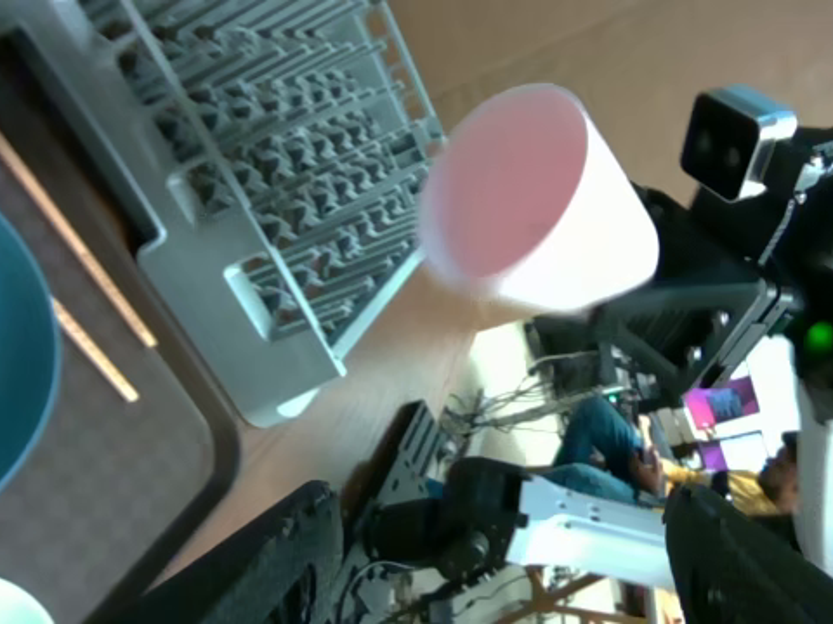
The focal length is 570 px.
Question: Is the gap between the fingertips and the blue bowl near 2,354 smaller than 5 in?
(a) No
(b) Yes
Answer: a

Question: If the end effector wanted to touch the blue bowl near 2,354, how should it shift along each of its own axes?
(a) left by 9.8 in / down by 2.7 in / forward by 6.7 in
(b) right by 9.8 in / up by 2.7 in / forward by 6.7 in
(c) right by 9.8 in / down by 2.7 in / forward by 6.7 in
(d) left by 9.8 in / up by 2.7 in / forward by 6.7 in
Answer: a

